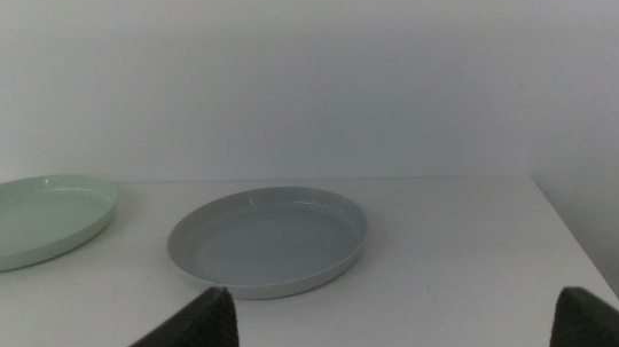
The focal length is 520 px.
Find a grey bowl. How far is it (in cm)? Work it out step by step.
Location: (269, 241)
Opposite edges: (167, 243), (363, 243)
Size in pixels = 363 - 167 = 196 px
Physical size ≈ 18.2 cm
Distance from the camera = focal length × physical size / size in pixels = 520 × 18.2 / 196 = 48.3 cm
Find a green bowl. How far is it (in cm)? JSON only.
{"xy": [47, 217], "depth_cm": 57.7}
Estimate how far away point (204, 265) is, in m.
0.47
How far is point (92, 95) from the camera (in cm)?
60.3
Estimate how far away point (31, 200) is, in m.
0.61
